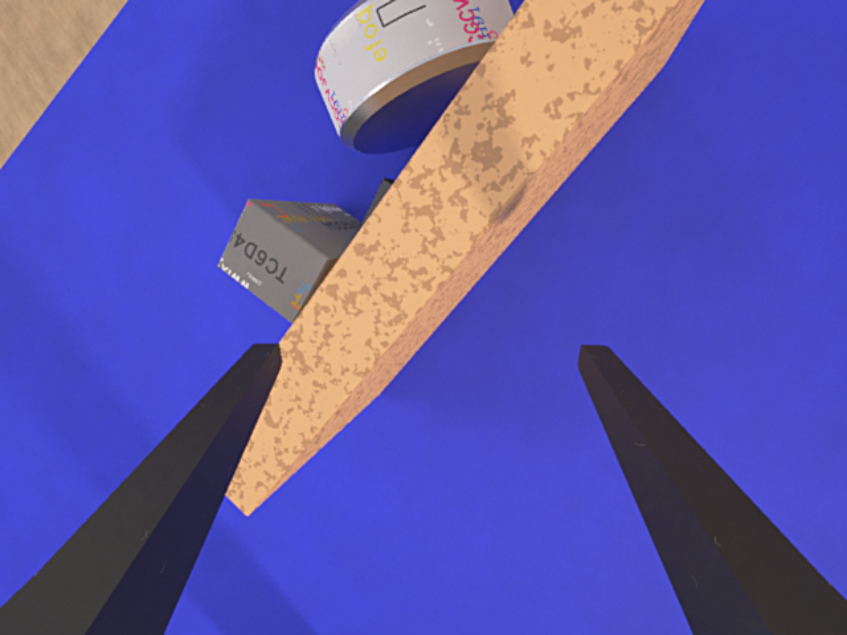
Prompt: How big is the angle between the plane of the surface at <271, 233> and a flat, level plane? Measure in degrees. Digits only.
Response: 0

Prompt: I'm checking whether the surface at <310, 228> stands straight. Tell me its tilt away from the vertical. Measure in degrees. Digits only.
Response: 0

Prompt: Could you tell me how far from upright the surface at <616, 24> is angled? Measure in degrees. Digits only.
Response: 90

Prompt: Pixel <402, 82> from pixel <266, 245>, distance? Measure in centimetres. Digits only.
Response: 9

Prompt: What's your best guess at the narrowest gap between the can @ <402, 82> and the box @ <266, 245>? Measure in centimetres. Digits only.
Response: 4

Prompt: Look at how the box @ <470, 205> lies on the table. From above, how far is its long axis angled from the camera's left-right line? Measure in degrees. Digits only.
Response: 51

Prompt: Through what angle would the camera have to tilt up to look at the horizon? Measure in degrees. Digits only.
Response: 69

